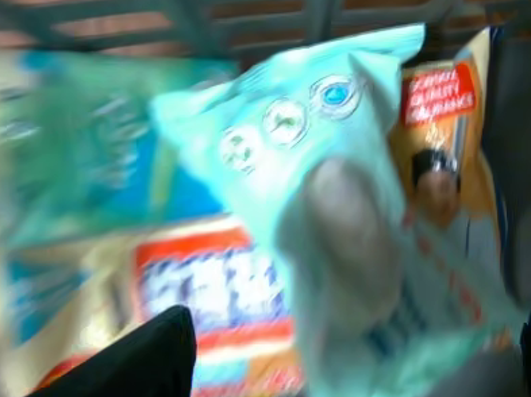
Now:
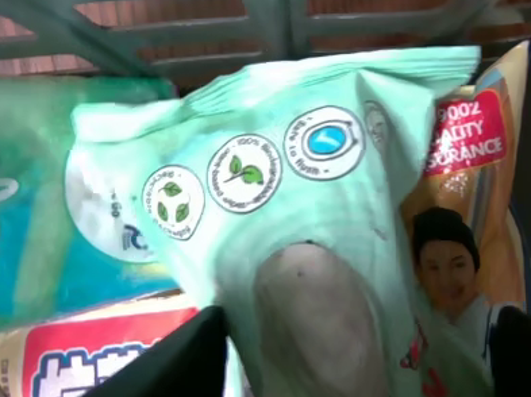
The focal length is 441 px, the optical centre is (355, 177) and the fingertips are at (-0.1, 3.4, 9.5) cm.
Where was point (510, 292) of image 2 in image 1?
[484, 210]
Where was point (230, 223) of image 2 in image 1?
[279, 156]
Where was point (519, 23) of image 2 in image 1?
[482, 15]
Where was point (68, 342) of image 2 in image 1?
[165, 252]
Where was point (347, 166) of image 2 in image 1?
[350, 110]
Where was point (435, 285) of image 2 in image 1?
[430, 204]
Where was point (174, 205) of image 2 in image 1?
[240, 150]
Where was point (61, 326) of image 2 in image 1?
[160, 240]
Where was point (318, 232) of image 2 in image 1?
[336, 153]
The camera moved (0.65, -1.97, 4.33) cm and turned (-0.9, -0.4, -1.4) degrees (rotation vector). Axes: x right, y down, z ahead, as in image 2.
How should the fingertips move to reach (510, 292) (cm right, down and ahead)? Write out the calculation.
Match in image 1: (484, 210)
Lens distortion: small
Without the rotation = (484, 210) rotated by (0.9, 0.4, 1.4) degrees = (486, 206)
Parallax in y = 206 - 292 = -86 px
Pixels from centre = 206 - 177 = 29 px
Depth = (focal length * move down - pixels from centre * move ahead) / parallax = (441 * (-1.97) - 29 * 4.33) / (-86) = (-868.77 - 125.57) / (-86) = -994.34 / (-86) = 11.6 cm
Right of the camera = (x - centre x) * depth / focal length = (510 - 355) * 11.6 / 441 = 4.1 cm
Down from the camera = (y - centre y) * depth / focal length = (292 - 177) * 11.6 / 441 = 3.0 cm
Offset = (right, down, depth) - fingertips = (4.1, 3.0, 11.6) - (-0.1, 3.4, 9.5) = (4.2, -0.4, 2.1) cm
Would the fingertips close on that exact spot? no
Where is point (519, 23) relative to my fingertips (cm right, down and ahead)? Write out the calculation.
Match in image 1: (482, 15)
Lens distortion: small
Without the rotation = (482, 15) rotated by (0.9, 0.4, 1.4) degrees = (490, 10)
Parallax in x = 490 - 519 = -29 px
Pixels from centre = 490 - 355 = 135 px
Depth = (focal length * move right - pixels from centre * move ahead) / parallax = (441 * 0.65 - 135 * 4.33) / (-29) = (286.65 - 584.55) / (-29) = -297.9 / (-29) = 10.3 cm
Right of the camera = (x - centre x) * depth / focal length = (519 - 355) * 10.3 / 441 = 3.8 cm
Down from the camera = (y - centre y) * depth / focal length = (23 - 177) * 10.3 / 441 = -3.6 cm
Offset = (right, down, depth) - fingertips = (3.8, -3.6, 10.3) - (-0.1, 3.4, 9.5) = (3.9, -7.0, 0.8) cm
Would the fingertips close on that exact spot? no
